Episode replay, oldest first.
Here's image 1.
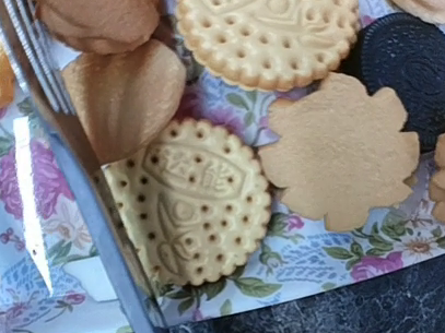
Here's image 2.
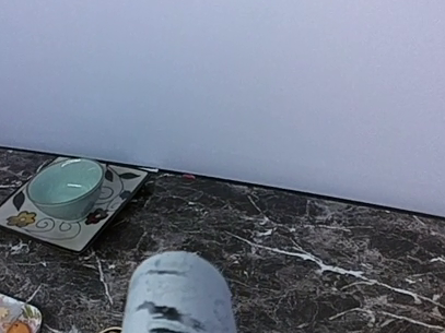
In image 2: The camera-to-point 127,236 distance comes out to 51.0 centimetres.
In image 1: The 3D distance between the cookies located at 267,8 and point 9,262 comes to 10.8 centimetres.
